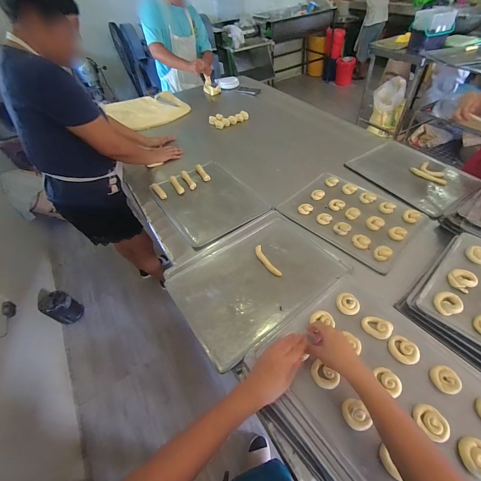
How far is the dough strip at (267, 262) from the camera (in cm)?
76.3
